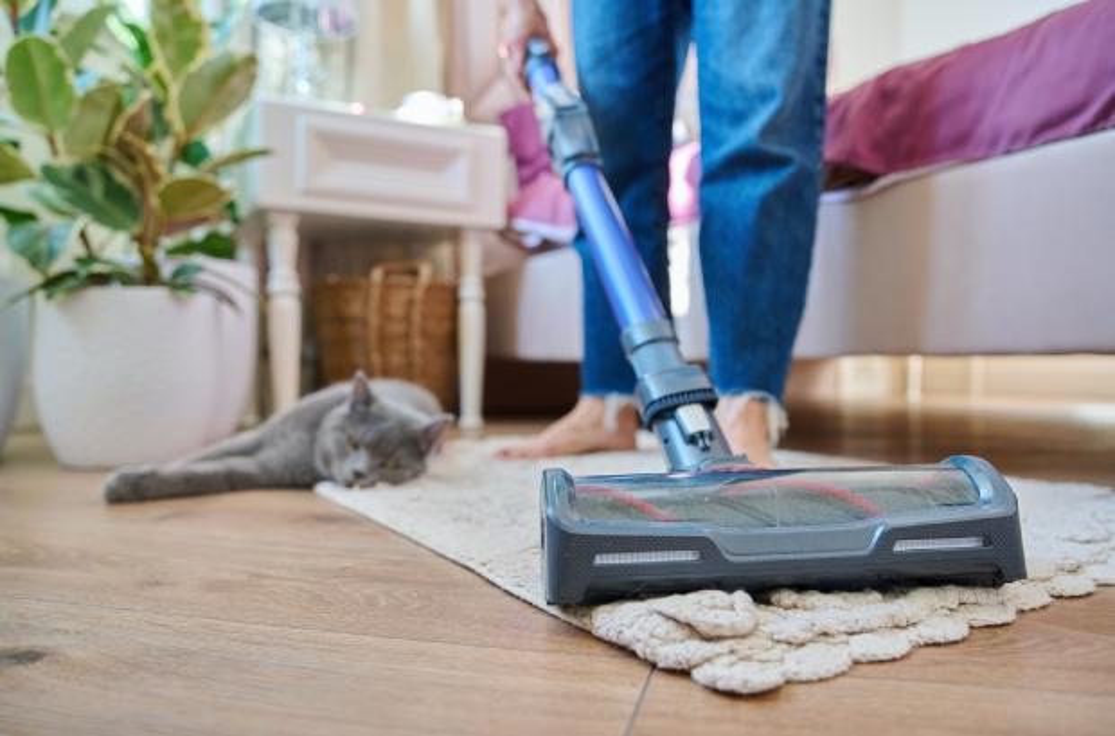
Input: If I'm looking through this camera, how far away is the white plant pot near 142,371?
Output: about 1.63 m
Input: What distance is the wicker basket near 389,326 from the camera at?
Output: about 2.21 m
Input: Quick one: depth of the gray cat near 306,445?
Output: about 1.49 m
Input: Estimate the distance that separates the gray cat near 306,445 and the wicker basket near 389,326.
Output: about 0.74 m
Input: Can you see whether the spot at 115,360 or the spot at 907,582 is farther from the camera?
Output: the spot at 115,360
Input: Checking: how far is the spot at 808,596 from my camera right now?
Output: about 0.92 m
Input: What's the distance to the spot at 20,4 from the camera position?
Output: about 1.64 m
